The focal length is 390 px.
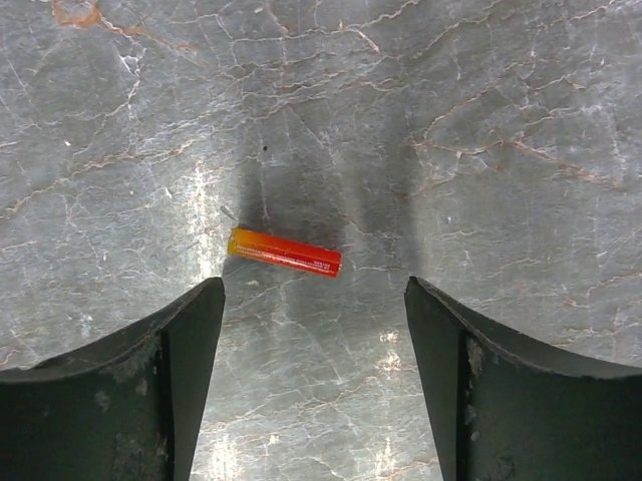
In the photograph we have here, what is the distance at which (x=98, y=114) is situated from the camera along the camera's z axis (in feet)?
0.47

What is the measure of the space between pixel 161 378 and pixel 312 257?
0.07 m

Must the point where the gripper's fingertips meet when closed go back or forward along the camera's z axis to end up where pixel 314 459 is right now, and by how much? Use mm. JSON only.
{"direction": "forward", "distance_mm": 27}

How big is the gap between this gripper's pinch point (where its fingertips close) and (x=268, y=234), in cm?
2.8

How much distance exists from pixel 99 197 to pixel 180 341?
0.261ft

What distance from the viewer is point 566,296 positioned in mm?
161

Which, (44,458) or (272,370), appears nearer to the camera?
(44,458)

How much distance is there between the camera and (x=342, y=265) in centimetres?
15.8

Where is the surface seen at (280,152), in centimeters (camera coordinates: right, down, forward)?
(-1.5, -3.3, 14.8)

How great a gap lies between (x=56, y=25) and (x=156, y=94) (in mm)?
41

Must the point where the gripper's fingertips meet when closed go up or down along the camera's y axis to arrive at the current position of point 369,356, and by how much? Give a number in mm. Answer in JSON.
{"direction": "down", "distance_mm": 31}

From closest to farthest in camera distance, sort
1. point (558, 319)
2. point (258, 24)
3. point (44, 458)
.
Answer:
point (44, 458) < point (258, 24) < point (558, 319)

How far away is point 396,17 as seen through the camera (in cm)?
13.9

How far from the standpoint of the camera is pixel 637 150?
14.9 cm

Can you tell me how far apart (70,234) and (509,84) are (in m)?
0.18

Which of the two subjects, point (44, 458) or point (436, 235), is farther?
point (436, 235)

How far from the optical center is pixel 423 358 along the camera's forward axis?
12.8cm

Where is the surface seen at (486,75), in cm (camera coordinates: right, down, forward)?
(6.1, -6.1, 14.3)

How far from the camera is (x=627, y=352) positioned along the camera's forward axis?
6.56 inches

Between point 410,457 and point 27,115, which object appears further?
point 410,457

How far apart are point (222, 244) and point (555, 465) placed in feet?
0.41

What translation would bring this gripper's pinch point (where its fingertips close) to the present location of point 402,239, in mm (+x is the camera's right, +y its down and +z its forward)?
(35, -19, 6)

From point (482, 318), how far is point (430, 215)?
0.190ft

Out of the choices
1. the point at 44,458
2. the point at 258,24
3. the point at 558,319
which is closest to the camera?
the point at 44,458

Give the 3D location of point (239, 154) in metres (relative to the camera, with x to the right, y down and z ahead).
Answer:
(-0.030, -0.033, 0.148)

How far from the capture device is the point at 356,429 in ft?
0.57

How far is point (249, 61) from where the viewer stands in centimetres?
14.1
